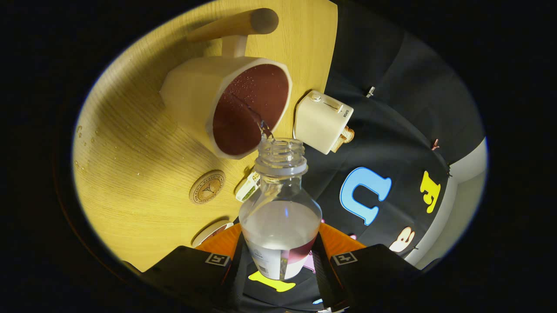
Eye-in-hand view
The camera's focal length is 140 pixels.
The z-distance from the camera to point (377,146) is 720 millimetres.
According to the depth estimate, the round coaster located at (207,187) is 241 millimetres from the camera.
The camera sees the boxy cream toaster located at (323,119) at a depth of 375 millimetres.
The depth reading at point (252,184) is 416 millimetres.
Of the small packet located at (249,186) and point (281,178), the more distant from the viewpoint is the small packet located at (249,186).
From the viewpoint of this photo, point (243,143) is 110 millimetres away.
